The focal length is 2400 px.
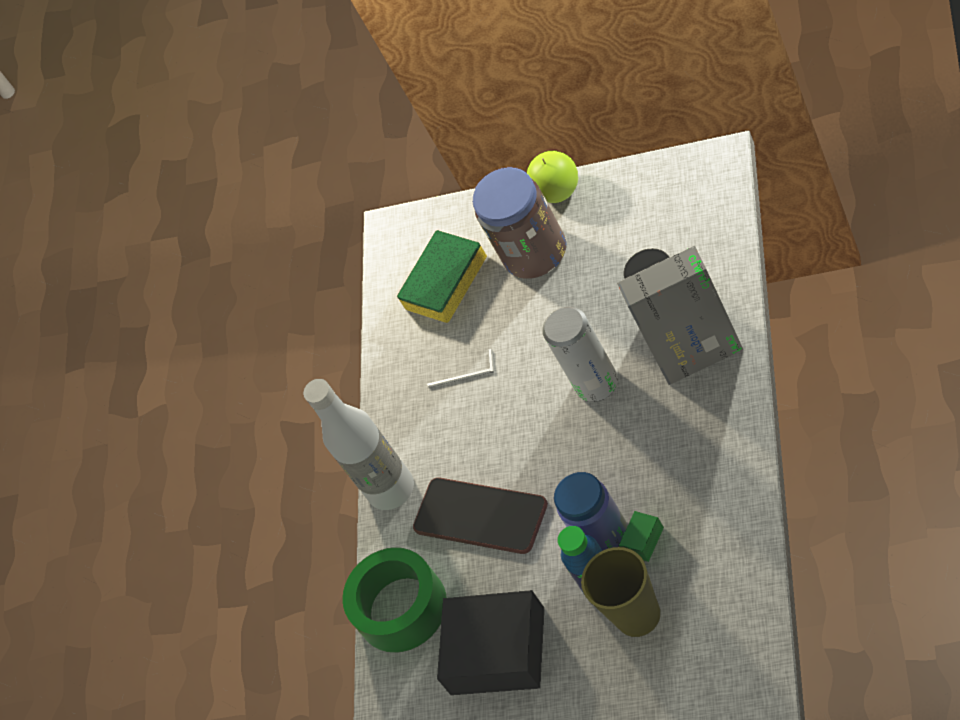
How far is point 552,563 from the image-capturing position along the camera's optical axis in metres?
2.706

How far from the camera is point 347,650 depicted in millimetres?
3695

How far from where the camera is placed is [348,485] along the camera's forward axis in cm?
385.3

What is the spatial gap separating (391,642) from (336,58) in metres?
1.872

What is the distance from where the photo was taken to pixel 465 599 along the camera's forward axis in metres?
2.663

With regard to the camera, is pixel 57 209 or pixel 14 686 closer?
pixel 14 686

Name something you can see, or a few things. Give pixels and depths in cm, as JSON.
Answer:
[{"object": "can", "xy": [580, 354], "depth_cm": 271.0}, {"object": "hex key", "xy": [468, 375], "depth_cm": 287.1}]

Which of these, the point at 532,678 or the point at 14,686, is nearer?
the point at 532,678

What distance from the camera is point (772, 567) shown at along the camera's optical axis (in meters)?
2.613

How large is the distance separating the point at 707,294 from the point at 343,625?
1251 mm

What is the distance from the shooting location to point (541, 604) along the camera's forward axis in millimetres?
2669

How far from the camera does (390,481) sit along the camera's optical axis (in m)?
2.773

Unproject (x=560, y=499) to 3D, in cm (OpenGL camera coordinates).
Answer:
(8.8, -15.3, -262.6)

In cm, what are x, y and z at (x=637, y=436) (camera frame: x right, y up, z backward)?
(18.1, -8.8, -275.5)

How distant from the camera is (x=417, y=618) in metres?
2.670

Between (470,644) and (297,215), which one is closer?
(470,644)

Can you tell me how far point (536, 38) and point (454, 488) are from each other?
77.3cm

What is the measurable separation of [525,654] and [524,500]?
217 mm
